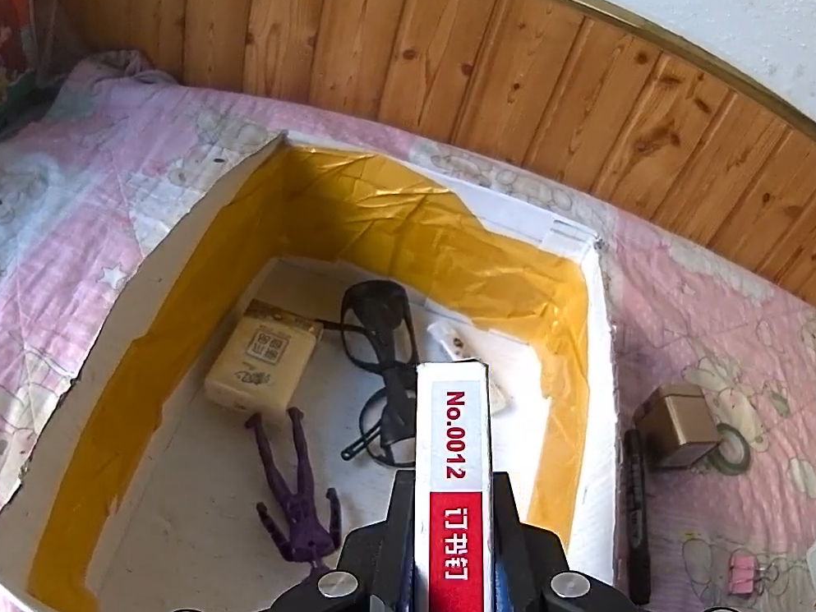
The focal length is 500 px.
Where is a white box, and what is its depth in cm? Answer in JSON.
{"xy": [452, 491], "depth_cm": 9.3}
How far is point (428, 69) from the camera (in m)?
0.494
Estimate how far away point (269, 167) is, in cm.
29.2
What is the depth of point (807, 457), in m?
0.401
